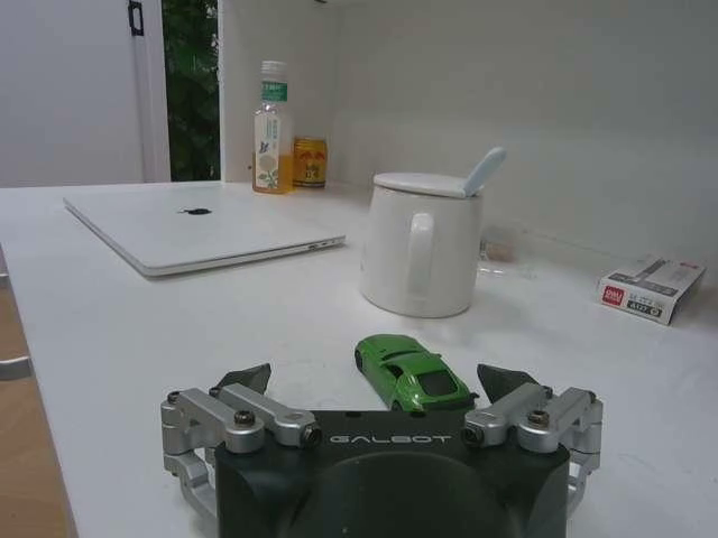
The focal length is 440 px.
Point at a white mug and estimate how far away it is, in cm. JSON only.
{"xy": [420, 258], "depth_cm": 28.3}
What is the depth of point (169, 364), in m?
0.243
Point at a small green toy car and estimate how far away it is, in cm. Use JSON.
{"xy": [410, 376], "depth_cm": 21.4}
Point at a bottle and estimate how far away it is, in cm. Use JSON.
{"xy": [273, 159], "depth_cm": 70.8}
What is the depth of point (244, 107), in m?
0.776
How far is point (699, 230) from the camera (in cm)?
46.9
